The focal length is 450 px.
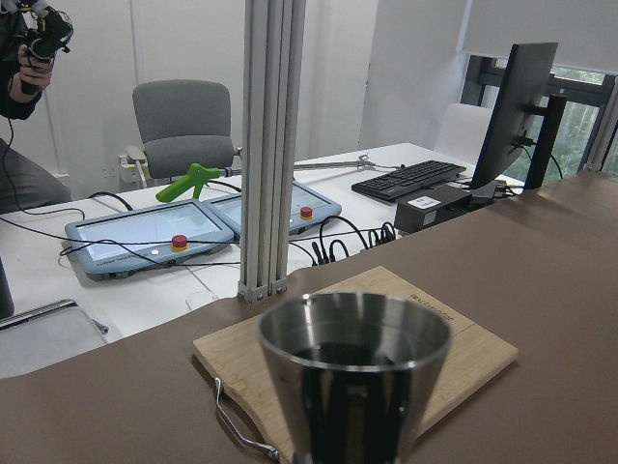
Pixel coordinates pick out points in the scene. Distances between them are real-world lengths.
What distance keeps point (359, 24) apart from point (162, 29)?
3.241 ft

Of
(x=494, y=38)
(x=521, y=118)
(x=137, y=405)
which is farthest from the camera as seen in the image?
(x=494, y=38)

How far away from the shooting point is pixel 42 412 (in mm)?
442

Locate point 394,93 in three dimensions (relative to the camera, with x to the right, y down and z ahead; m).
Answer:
(0.473, -0.787, 2.503)

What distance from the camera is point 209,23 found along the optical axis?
2372 mm

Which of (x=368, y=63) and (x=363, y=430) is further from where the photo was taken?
(x=368, y=63)

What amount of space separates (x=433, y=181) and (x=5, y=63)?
1.17 meters

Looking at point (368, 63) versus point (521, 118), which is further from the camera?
point (368, 63)

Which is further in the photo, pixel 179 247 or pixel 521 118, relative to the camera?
pixel 521 118

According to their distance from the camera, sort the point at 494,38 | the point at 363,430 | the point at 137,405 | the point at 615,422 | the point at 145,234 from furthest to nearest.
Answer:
the point at 494,38
the point at 145,234
the point at 615,422
the point at 137,405
the point at 363,430

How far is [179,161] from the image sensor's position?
2.02m

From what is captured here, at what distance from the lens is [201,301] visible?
793 millimetres

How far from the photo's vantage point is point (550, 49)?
1.15 metres

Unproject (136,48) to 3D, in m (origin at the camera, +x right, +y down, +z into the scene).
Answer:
(-0.847, -0.910, 2.198)

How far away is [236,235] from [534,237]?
2.028ft

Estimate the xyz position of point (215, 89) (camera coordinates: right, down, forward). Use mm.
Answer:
(-426, -660, 2042)

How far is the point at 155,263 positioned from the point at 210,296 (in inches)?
5.06

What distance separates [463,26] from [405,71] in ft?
1.69

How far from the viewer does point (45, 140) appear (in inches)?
83.38

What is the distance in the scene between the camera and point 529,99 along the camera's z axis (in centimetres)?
111.8

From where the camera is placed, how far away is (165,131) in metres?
2.02

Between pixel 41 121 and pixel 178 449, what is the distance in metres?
2.12

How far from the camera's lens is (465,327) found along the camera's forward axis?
59.6 centimetres
